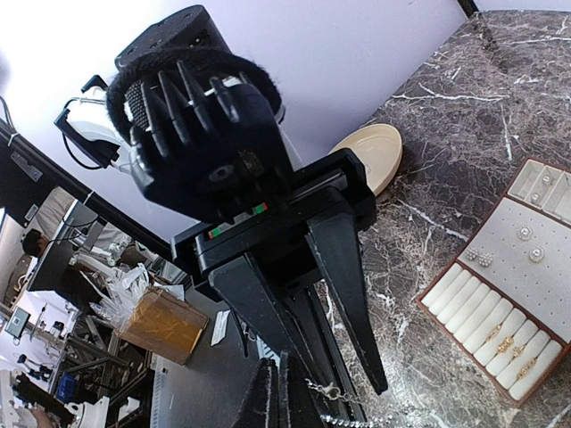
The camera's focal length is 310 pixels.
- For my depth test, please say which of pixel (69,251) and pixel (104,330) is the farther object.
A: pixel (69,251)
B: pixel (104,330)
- B
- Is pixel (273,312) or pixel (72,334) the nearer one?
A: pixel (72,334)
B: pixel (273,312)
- B
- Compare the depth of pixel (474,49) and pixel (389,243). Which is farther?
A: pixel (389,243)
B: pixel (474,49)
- B
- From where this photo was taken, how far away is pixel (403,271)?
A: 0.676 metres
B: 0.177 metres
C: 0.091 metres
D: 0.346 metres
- D
